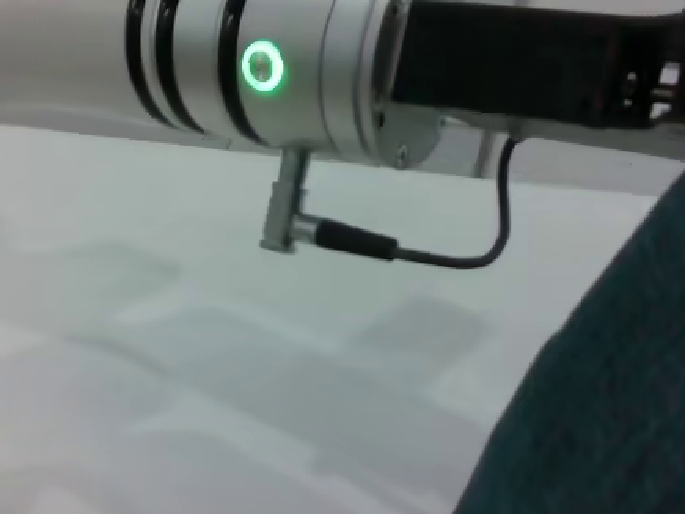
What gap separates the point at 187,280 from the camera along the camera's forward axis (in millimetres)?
488

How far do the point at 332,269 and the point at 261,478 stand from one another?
189mm

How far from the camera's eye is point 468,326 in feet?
1.662

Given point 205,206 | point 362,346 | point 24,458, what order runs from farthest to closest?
point 205,206 → point 362,346 → point 24,458

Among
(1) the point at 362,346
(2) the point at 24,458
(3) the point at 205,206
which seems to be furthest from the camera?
(3) the point at 205,206

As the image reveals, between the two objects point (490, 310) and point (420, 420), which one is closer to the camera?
point (420, 420)

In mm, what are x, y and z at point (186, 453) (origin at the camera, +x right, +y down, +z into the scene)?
(-61, 77, 366)

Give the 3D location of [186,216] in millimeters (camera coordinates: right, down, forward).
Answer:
(-92, -24, 554)

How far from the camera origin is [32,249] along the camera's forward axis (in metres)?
0.484

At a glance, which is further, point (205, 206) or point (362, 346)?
point (205, 206)

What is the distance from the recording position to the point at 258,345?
447mm

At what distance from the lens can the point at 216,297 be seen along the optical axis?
478mm

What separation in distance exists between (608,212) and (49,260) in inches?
16.08

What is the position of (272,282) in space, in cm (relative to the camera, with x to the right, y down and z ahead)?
(-3.7, 1.3, 50.5)

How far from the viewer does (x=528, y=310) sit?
53.6 cm

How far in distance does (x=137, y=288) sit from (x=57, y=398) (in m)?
0.100

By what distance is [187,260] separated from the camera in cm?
50.7

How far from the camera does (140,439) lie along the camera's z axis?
0.368 metres

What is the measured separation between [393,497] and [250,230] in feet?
0.751

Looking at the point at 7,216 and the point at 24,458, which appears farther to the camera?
the point at 7,216

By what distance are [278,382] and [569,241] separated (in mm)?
288

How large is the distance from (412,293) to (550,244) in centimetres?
14.3

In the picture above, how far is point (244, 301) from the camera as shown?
48.0cm
